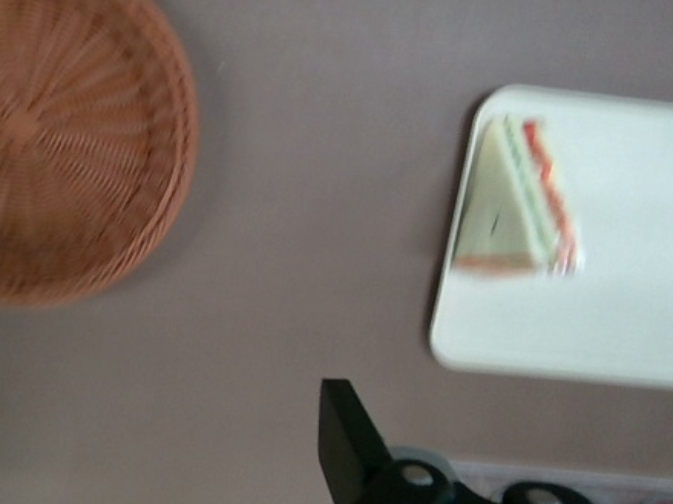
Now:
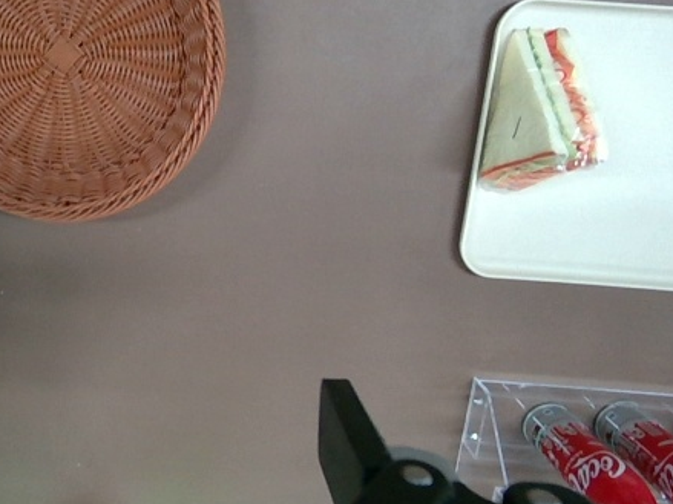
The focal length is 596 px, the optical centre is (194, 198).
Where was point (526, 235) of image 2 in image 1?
[497, 322]
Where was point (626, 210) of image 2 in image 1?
[595, 300]
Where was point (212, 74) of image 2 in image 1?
[183, 153]
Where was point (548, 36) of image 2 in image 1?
[526, 127]
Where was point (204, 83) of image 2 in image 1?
[174, 163]
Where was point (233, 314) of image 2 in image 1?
[196, 398]
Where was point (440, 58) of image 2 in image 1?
[418, 143]
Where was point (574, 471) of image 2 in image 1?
out of view
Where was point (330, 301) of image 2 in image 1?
[297, 385]
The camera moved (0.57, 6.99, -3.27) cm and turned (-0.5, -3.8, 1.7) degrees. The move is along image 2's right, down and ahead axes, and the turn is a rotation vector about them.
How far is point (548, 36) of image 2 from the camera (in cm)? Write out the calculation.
Same point in image 1: (526, 127)
Lens distortion: small
Corrected for the turn = (526, 127) rotated by (0.5, 3.8, -1.7) degrees = (578, 108)
Parallax in y = 108 − 36 = 72 px
Pixels from centre = 108 − 198 = -90 px
Depth = (focal length × move down − pixels from centre × move ahead) ÷ parallax = (596 × 6.99 − (-90) × (-3.27)) ÷ 72 = (4166.04 − 294.3) ÷ 72 = 3871.74 ÷ 72 = 53.8 cm
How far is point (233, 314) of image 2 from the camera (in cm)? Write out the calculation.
Same point in image 1: (196, 398)
Lens distortion: small
Corrected for the turn = (196, 398) rotated by (0.5, 3.8, -1.7) degrees = (241, 392)
Parallax in y = 392 − 314 = 78 px
Pixels from centre = 392 − 198 = 194 px
Depth = (focal length × move down − pixels from centre × move ahead) ÷ parallax = (596 × 6.99 − 194 × (-3.27)) ÷ 78 = (4166.04 − (-634.38)) ÷ 78 = 4800.42 ÷ 78 = 61.5 cm
